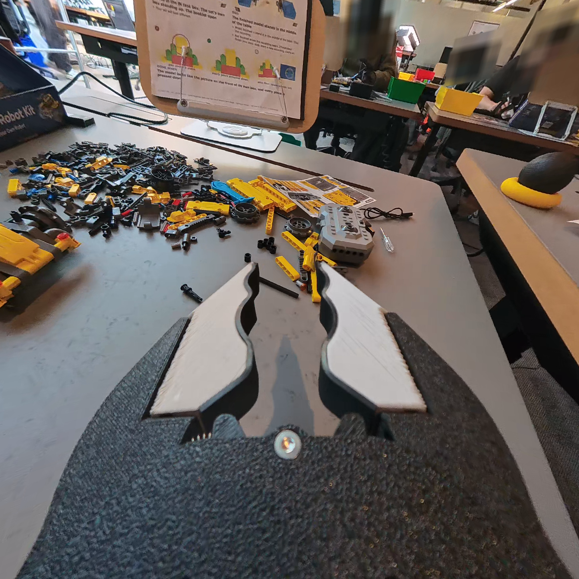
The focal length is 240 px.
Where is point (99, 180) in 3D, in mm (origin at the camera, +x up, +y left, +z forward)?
(154, 267, 342)

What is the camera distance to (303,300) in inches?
9.91

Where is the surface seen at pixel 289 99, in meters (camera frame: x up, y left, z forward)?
(0.387, 0.000, 0.496)

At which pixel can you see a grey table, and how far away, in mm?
[109, 360], 179 mm

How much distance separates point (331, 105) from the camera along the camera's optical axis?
1.520 metres

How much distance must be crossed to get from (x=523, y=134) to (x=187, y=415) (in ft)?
6.145

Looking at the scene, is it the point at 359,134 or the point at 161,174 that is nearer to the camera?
the point at 161,174

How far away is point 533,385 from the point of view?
1029mm

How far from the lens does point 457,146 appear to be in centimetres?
142.3

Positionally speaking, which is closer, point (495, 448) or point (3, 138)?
point (495, 448)

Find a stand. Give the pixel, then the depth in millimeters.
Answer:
[225, 47], 452 millimeters

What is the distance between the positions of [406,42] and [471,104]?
271.4cm

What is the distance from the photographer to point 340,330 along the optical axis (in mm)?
87

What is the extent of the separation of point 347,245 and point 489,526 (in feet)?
0.851

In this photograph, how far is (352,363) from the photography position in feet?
0.246

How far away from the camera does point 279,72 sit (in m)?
0.482

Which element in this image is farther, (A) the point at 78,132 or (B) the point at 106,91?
(B) the point at 106,91

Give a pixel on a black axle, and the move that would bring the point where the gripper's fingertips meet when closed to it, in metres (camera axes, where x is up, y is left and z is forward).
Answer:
(279, 286), offset (-0.011, 0.010, 0.101)

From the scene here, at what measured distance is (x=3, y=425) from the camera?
0.469 feet

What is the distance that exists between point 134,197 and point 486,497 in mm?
423
